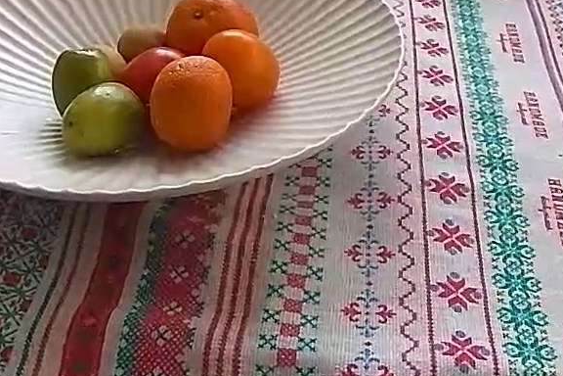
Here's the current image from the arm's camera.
Query: Knock the orange near <194, 100> into the green fruit near <107, 117>: which way does the green fruit near <107, 117> go on camera, right or left?
Result: Left.
Query: After rotating the frame by 180°, which direction from the green fruit near <107, 117>, left or right, would you look to find the orange near <194, 100>?
Result: Left.
